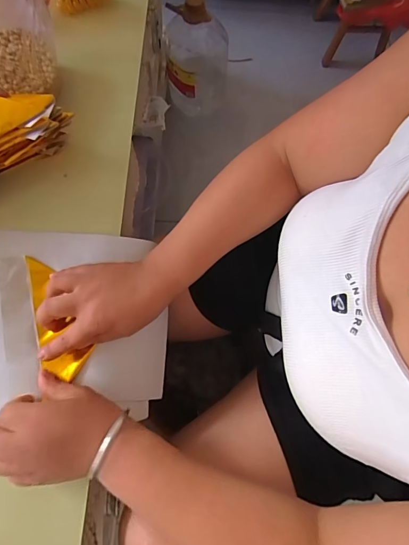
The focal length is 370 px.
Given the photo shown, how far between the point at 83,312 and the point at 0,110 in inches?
9.82

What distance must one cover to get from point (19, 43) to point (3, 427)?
0.467 m

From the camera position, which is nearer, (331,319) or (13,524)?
(331,319)

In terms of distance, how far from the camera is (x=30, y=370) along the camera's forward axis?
0.435 meters

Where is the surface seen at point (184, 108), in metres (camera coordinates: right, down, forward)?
(-0.057, -0.485, 1.033)

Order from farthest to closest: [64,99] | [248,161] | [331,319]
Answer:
1. [64,99]
2. [248,161]
3. [331,319]

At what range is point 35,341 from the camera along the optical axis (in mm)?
443

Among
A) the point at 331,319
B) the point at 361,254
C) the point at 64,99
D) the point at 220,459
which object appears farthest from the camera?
the point at 64,99

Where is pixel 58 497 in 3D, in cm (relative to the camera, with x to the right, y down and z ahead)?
(-14.6, 22.3, 41.8)

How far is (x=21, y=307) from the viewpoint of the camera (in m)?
0.449

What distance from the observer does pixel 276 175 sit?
1.293 ft

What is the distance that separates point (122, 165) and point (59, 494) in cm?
38.1

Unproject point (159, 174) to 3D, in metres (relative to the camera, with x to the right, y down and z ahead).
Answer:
(-0.108, -0.241, 0.877)

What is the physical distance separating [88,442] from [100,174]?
12.55 inches

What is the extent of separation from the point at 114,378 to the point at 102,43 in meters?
0.477

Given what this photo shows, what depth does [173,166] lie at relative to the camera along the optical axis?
1.252 metres

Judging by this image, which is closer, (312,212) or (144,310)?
(312,212)

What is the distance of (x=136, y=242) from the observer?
1.563 ft

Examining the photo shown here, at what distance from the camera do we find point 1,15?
1.562ft

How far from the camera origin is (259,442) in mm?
454

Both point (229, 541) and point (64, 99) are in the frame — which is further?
point (64, 99)

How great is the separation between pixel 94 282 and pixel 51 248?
10.3 centimetres

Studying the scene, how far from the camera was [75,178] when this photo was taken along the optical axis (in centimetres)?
49.8
